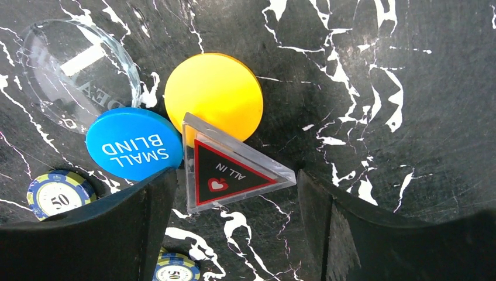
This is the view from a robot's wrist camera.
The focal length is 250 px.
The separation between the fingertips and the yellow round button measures 0.05 m.
